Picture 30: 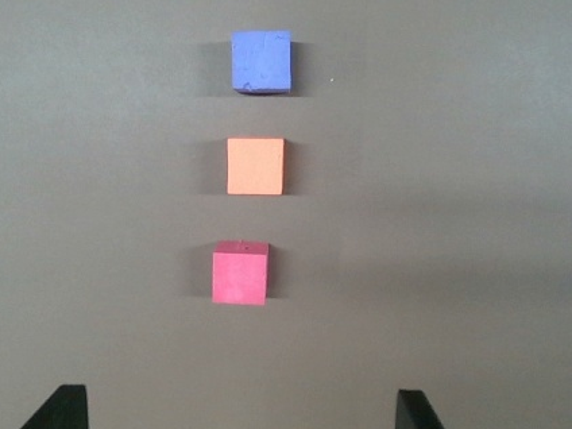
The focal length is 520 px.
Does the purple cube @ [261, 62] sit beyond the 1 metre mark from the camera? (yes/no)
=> no
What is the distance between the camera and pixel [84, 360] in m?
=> 0.667
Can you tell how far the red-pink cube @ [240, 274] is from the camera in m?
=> 0.589
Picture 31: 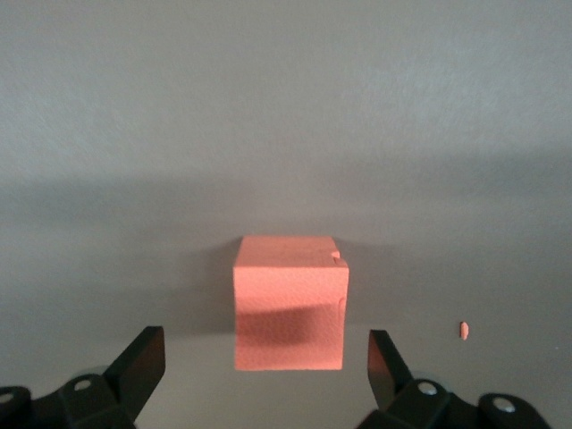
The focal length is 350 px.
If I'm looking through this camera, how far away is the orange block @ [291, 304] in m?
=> 0.176
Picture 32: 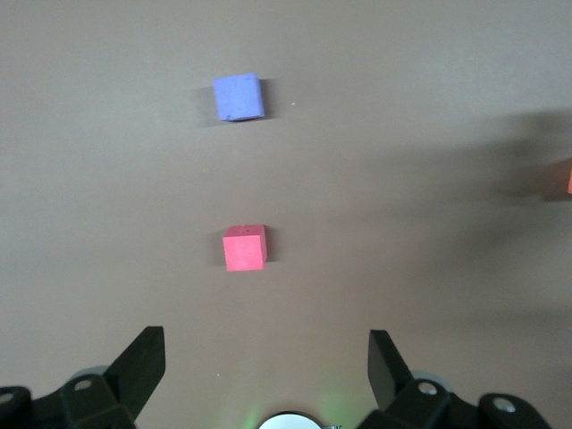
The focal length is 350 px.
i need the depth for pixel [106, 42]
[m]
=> 0.540
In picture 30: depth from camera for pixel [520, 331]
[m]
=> 0.660
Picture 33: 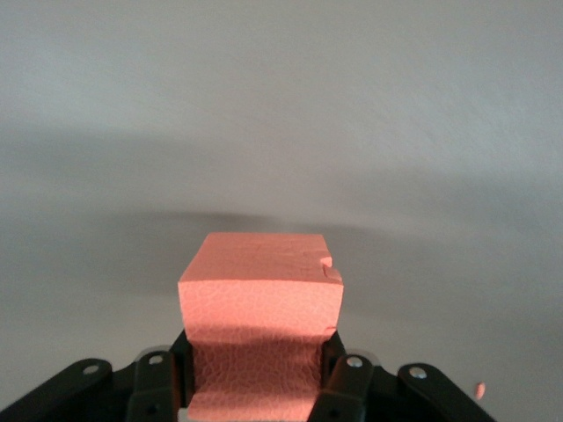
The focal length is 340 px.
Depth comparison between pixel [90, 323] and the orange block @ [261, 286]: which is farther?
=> pixel [90, 323]
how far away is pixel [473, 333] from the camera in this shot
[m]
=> 0.279
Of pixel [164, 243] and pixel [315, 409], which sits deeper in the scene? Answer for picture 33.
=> pixel [164, 243]
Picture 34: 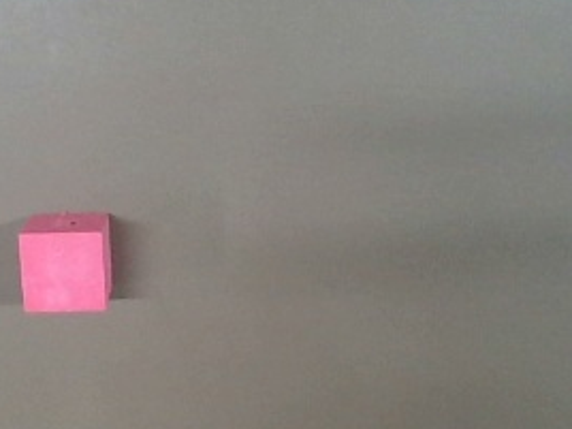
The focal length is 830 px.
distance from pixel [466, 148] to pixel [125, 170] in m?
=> 0.258
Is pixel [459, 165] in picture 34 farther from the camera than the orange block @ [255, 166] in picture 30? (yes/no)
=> yes
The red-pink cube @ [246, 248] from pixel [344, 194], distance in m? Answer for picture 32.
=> 0.188
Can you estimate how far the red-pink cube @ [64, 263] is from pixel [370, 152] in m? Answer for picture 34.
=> 0.244
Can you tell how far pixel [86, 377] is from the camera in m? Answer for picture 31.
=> 0.106
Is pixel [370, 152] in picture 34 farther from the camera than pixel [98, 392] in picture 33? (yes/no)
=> yes
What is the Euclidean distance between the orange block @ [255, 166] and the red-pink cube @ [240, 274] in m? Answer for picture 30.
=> 0.123
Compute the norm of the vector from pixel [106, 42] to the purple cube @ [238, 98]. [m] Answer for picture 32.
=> 0.242
